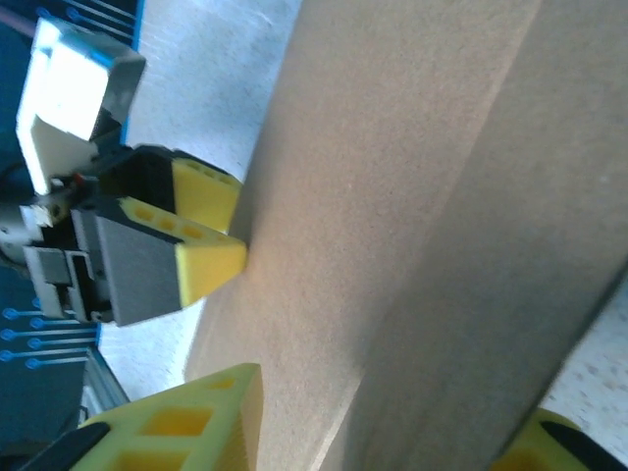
the camera and the spot at 107,433 less than 0.04 meters apart?
No
How far does the camera sit from the spot at 192,180?
0.242 meters
Could you check if the spot at 226,57 is closer to the camera than 0.2 meters?
No
farther from camera: the spot at 150,76 or the spot at 289,146?
The spot at 150,76
What's the distance between the spot at 107,433 and the spot at 23,228?
0.177 meters
